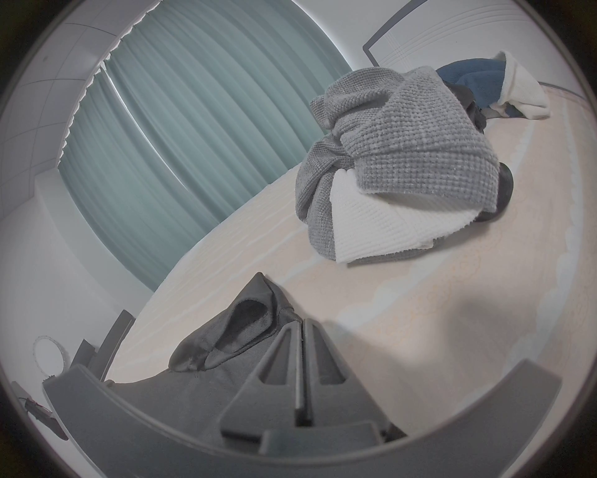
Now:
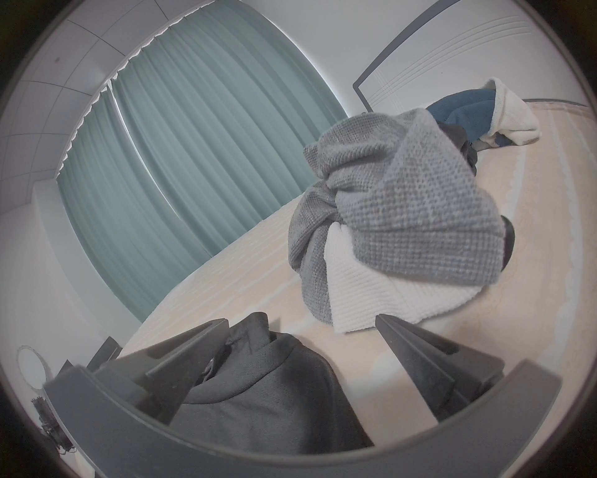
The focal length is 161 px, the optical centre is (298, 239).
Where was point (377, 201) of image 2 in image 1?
[376, 127]
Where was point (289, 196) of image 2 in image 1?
[296, 161]
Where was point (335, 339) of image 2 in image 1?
[338, 273]
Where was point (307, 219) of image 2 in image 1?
[313, 167]
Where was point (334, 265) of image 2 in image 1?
[339, 200]
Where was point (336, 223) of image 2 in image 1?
[341, 169]
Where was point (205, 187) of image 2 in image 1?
[209, 154]
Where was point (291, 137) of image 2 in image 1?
[297, 99]
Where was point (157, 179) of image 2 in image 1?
[160, 150]
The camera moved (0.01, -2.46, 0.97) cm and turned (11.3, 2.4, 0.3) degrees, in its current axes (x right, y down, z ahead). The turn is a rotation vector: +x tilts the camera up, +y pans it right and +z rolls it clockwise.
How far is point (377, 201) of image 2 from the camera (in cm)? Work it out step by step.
Same point in image 1: (376, 127)
Lens distortion: too large to triangulate
Depth by eye ≈ 7.0 cm
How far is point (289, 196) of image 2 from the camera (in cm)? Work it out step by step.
Same point in image 1: (296, 161)
Lens distortion: small
With the camera's turn undone = (296, 161) rotated by (-11.3, -2.4, -0.3) degrees = (289, 197)
Shift in y = 197 - 196 = 1 px, too small to triangulate
Depth by eye ≈ 130.9 cm
